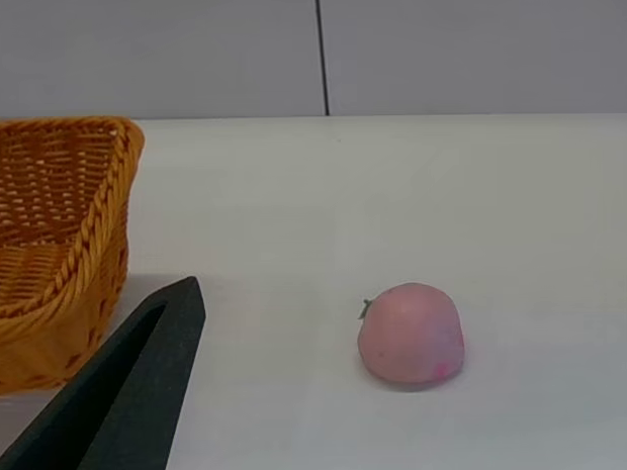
### Let me know whether the peach exceeds 98 mm in width.
No.

### I'd like the distance from the camera to the table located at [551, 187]. (in mm)
545 mm.

### Tell me how far into the scene the peach sits, measured from the camera. (in mm)
339 mm.

